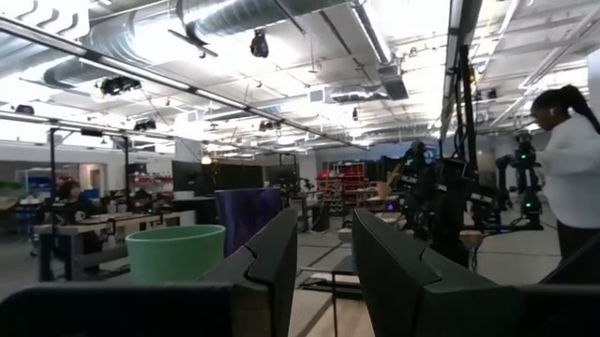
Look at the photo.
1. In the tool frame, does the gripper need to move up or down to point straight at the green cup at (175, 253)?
Move down.
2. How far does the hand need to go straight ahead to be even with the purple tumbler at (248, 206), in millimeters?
Looks like 255 mm.
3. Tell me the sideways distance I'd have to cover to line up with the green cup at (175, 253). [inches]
Close to 4.4 in left.
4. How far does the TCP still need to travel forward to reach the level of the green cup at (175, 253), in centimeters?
10.9 cm.
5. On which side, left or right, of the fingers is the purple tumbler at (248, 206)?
Left, judging by the image.
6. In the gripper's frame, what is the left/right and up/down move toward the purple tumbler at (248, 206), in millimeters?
You'd move 79 mm left and 121 mm down.
